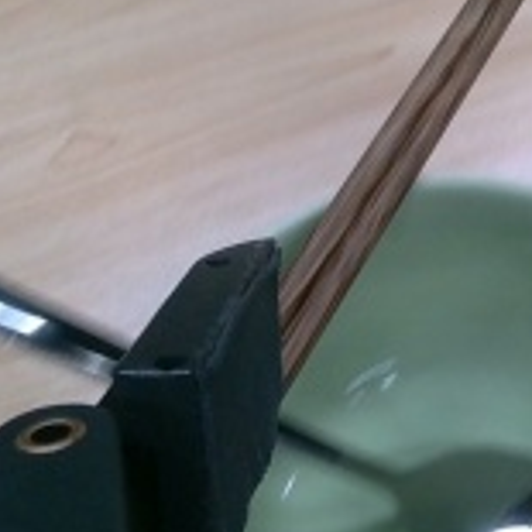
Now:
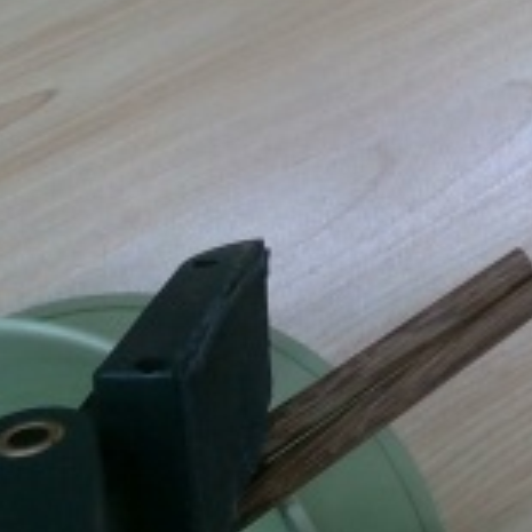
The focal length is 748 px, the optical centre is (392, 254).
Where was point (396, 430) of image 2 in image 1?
out of view
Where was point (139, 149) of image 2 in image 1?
[464, 105]
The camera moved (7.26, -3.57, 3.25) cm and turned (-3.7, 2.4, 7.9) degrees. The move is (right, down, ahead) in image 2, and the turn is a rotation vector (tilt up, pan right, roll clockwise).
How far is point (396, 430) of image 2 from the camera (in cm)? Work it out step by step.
In image 1: out of view, so can't triangulate
Depth ~ 17.1 cm
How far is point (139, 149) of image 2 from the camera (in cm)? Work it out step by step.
In image 1: (464, 105)
Lens distortion: small
Corrected for the turn = (464, 105) rotated by (3.7, -2.4, -7.9) degrees = (409, 48)
Shift in x = 409 - 139 = 270 px
Pixels from centre = 409 - 392 = 17 px
Depth = (focal length * move right - pixels from centre * move ahead) / shift = (748 * 7.26 - 17 * 3.25) / 270 = (5430.48 - 55.25) / 270 = 5375.23 / 270 = 19.9 cm
